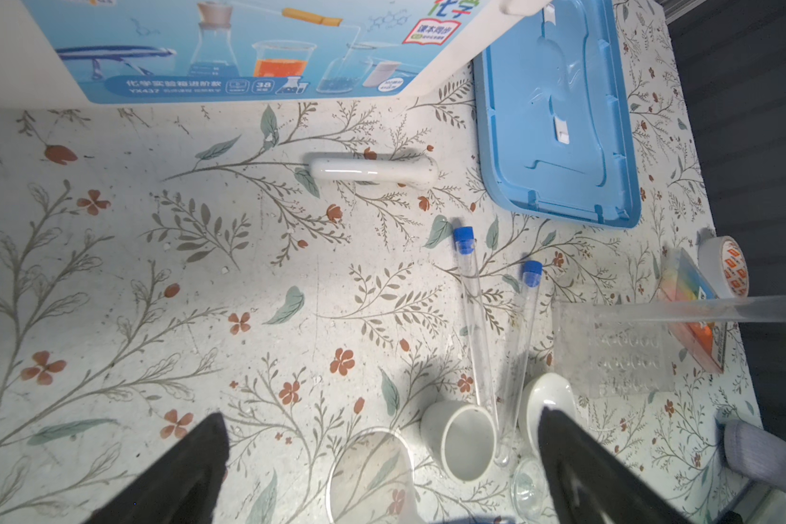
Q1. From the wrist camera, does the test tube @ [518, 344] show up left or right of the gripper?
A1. right

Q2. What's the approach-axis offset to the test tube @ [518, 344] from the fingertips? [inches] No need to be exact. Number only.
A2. 6

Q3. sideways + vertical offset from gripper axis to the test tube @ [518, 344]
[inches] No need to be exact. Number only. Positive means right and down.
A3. [5, 4]

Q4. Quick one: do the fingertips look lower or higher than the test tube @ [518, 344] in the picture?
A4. lower

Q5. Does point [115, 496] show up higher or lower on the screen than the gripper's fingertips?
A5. lower

